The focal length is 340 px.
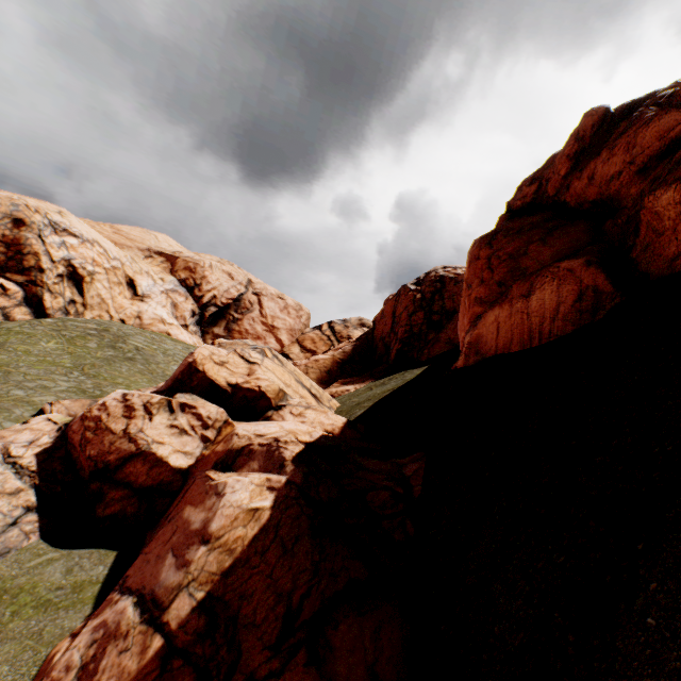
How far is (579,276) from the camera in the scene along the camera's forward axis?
11.4m

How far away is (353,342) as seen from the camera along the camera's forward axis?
40.0 m

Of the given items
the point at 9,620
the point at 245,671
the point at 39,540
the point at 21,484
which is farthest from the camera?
the point at 21,484

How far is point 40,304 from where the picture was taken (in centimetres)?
3269

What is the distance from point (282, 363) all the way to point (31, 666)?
15.8 metres

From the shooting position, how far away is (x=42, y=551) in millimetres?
10500

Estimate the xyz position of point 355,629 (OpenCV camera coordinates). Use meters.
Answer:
(0.29, 5.49, 6.47)

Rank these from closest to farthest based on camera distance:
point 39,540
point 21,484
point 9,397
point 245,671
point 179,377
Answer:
1. point 245,671
2. point 39,540
3. point 21,484
4. point 179,377
5. point 9,397

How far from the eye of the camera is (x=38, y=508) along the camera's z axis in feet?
38.0

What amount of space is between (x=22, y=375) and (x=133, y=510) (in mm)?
15943

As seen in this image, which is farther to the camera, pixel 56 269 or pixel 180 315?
pixel 180 315

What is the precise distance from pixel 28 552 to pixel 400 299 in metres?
33.5

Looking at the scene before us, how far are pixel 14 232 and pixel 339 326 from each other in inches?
1894

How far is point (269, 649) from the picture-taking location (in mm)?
6219

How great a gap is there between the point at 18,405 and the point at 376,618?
2050 cm

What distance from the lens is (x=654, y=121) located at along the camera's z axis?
10.2 metres

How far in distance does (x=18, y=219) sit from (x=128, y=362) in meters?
19.4

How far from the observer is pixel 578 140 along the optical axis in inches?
494

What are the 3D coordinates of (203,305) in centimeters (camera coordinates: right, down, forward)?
(-2229, -564, 5550)

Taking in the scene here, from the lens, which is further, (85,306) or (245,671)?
(85,306)

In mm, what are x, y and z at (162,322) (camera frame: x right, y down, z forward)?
(-24503, -2414, 46812)

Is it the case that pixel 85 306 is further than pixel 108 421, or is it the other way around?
pixel 85 306

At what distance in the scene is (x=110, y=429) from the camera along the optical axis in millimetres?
12945
